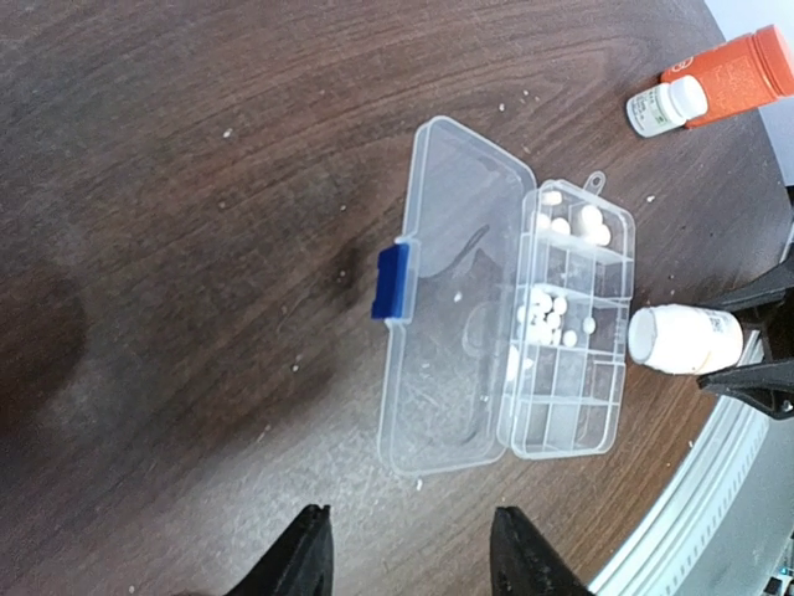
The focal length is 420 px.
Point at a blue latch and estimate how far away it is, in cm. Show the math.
Position in the image: (392, 260)
Edge pixels: (386, 317), (393, 245)
Span in pixels = sqrt((393 - 386)**2 + (317 - 245)**2) = 72 px
Real span ~ 2.4 cm
Depth = focal length * real span / span in pixels = 420 * 2.4 / 72 = 14.0 cm
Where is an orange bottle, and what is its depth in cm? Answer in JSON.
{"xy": [735, 67], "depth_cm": 19.1}
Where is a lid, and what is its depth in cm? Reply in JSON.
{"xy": [444, 301], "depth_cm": 17.4}
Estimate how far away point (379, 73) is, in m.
0.16
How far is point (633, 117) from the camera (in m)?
0.23
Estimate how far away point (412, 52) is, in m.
0.17
